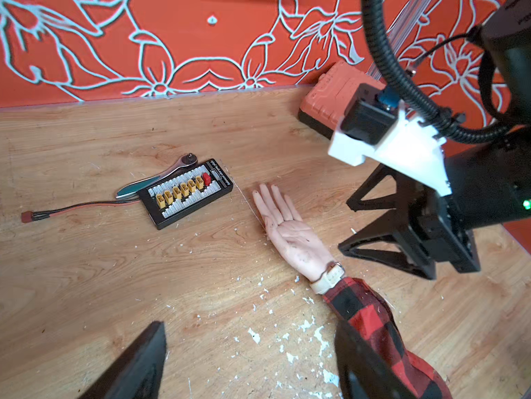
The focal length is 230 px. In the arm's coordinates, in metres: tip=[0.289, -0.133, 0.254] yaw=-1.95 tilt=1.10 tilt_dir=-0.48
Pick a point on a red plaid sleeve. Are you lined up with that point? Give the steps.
Red plaid sleeve: at (351, 298)
Going straight down, the gripper lands at: (209, 362)
Offset right in the picture ≈ 0.182 m
Offset up in the picture ≈ 0.068 m
Picture right, in the arm's axes = (cos(yaw), sin(yaw)) = (cos(-1.95), sin(-1.95)) = (-0.370, -0.929)
Picture up, in the arm's axes = (-sin(yaw), cos(yaw)) = (0.929, -0.370)
Move = offset right × picture right + offset up × picture up = 0.182 × (-0.370, -0.929) + 0.068 × (0.929, -0.370) = (-0.004, -0.194) m
New position = tip + move = (0.289, -0.133) + (-0.004, -0.194) = (0.285, -0.327) m
Length of the move = √((-0.004)² + (-0.194)²) = 0.194 m
Lined up (within 0.02 m)? 0.194 ≥ 0.02, so no
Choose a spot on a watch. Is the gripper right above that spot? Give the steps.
Watch: at (330, 276)
Going straight down, the gripper lands at: (209, 362)
Offset right in the picture ≈ 0.159 m
Offset up in the picture ≈ 0.096 m
Picture right, in the arm's axes = (cos(yaw), sin(yaw)) = (cos(-1.95), sin(-1.95)) = (-0.370, -0.929)
Picture up, in the arm's axes = (-sin(yaw), cos(yaw)) = (0.929, -0.370)
Move = offset right × picture right + offset up × picture up = 0.159 × (-0.370, -0.929) + 0.096 × (0.929, -0.370) = (0.030, -0.183) m
New position = tip + move = (0.289, -0.133) + (0.030, -0.183) = (0.319, -0.316) m
Length of the move = √(0.030² + (-0.183)²) = 0.185 m
Lined up (within 0.02 m)? 0.185 ≥ 0.02, so no
